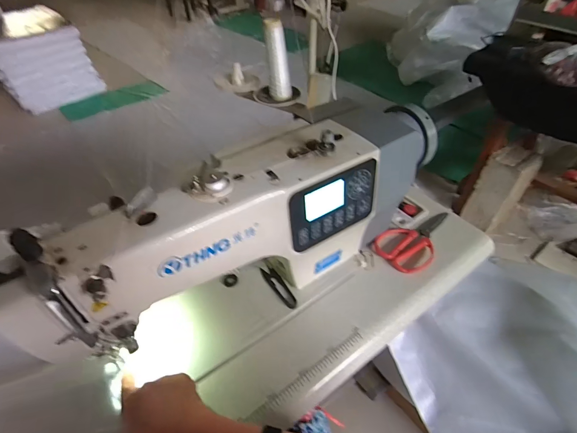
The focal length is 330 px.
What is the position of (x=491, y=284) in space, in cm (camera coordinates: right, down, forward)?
(45.8, 15.5, 74.6)

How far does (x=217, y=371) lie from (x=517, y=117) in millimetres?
1473

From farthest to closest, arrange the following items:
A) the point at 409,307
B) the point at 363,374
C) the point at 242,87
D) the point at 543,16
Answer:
1. the point at 543,16
2. the point at 363,374
3. the point at 242,87
4. the point at 409,307

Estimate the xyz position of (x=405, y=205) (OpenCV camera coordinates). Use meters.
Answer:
(0.246, -0.024, 0.696)

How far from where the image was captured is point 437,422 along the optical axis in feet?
2.195

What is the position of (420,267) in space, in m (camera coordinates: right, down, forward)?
(0.232, 0.089, 0.585)

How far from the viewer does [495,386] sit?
0.655 meters

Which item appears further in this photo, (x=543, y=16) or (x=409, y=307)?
(x=543, y=16)

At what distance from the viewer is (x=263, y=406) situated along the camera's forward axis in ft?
1.408

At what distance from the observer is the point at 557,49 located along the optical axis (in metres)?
1.095

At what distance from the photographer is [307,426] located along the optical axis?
0.609m

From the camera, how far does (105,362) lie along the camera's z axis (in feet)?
1.523

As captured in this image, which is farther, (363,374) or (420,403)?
(363,374)

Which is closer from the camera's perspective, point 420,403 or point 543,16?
point 420,403

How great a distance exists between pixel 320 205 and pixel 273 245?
3.20 inches

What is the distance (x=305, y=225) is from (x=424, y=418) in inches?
21.15

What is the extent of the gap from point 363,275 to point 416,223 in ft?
0.547

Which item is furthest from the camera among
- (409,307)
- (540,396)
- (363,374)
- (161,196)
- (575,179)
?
(575,179)

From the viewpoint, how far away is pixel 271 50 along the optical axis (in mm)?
755

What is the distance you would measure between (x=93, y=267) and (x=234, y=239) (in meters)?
0.145

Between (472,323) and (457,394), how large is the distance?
0.148 m

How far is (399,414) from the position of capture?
0.999 metres

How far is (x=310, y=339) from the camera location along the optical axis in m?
0.496
